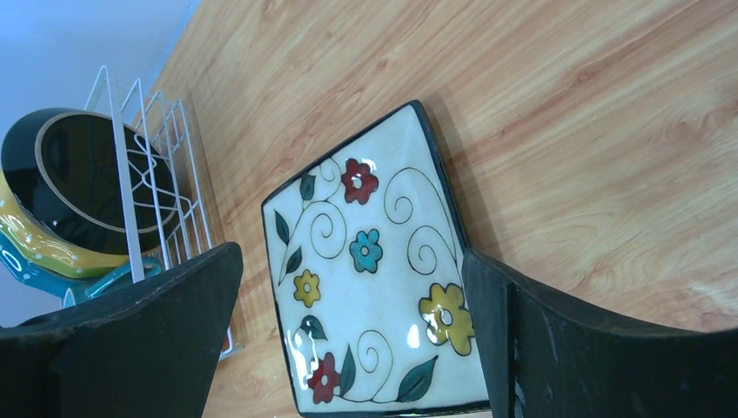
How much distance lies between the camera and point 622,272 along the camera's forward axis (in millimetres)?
200

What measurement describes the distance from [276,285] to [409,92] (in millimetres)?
219

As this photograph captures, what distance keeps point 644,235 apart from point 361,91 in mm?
237

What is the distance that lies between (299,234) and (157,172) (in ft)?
0.785

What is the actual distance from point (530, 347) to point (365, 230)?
0.225 m

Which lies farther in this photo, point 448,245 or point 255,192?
point 255,192

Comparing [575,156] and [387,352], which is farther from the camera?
[387,352]

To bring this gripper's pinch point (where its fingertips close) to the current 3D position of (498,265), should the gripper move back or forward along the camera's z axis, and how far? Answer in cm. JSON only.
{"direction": "back", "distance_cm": 3.1}

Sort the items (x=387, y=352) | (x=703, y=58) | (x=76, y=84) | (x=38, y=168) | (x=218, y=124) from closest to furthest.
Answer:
(x=703, y=58) → (x=387, y=352) → (x=38, y=168) → (x=218, y=124) → (x=76, y=84)

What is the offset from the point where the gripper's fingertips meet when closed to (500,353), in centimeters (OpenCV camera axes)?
(4.5, 2.4, -4.4)

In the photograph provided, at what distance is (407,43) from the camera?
0.304 metres

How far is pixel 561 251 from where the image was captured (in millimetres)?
221

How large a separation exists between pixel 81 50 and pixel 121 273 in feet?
1.238

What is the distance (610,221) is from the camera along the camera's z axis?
0.673 ft

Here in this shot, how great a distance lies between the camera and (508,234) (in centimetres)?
24.2

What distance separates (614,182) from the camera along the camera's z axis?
205 mm

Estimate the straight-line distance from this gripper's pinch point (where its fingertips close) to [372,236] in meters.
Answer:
0.153

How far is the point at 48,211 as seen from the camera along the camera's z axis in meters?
0.379

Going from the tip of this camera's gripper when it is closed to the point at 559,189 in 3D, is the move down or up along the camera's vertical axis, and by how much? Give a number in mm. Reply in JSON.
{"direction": "up", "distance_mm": 28}

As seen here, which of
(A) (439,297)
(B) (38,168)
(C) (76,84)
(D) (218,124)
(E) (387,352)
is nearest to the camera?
(A) (439,297)

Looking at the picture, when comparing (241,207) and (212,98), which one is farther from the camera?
(212,98)

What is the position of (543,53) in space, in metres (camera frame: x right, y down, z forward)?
(0.113, -0.097, 0.234)

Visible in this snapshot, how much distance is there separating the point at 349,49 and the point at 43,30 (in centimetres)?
50.1

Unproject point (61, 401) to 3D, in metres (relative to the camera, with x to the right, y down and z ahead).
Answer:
(-0.052, 0.033, 0.063)

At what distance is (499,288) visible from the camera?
0.348 feet

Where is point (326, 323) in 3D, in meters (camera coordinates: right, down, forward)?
(-0.034, 0.104, 0.332)

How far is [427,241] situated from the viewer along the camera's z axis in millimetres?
266
